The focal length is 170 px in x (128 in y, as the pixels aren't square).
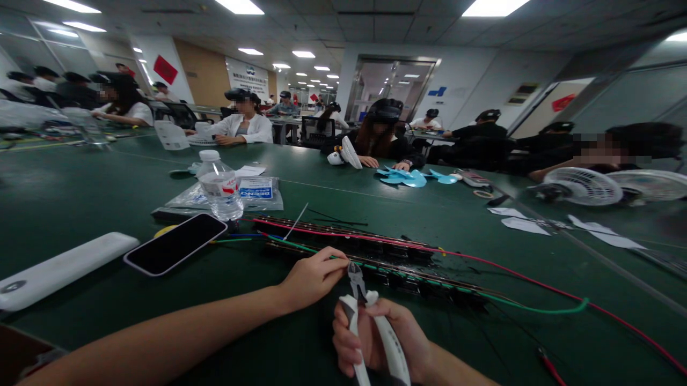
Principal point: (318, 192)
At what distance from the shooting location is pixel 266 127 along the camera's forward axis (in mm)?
1441

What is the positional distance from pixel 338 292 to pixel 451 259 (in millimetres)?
288

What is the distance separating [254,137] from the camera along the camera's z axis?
1.282m

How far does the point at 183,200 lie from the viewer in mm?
503

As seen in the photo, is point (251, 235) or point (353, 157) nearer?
point (251, 235)

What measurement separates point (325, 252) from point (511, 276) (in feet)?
1.346

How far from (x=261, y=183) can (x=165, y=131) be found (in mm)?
751

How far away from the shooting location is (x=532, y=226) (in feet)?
1.813

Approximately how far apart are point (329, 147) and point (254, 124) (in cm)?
84.3

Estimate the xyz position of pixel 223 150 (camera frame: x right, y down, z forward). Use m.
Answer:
(-0.619, -0.360, 1.123)

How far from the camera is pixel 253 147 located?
129.0 centimetres

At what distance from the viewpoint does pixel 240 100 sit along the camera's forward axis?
1.403 metres

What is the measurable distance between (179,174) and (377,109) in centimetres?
107.8

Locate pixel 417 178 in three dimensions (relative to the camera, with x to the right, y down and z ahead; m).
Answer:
(0.462, -0.086, 0.806)

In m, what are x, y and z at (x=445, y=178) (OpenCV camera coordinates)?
(0.631, -0.093, 0.858)

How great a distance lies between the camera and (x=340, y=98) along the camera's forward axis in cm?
544.9

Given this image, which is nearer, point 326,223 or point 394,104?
point 326,223

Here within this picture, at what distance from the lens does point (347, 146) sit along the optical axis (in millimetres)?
813

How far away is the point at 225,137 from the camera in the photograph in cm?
109.7

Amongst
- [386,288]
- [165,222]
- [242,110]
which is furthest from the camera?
[242,110]

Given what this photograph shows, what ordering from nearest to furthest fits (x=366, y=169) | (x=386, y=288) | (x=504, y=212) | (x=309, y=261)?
(x=309, y=261) < (x=386, y=288) < (x=504, y=212) < (x=366, y=169)

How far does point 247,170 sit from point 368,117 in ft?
2.634

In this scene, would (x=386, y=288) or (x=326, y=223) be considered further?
(x=326, y=223)
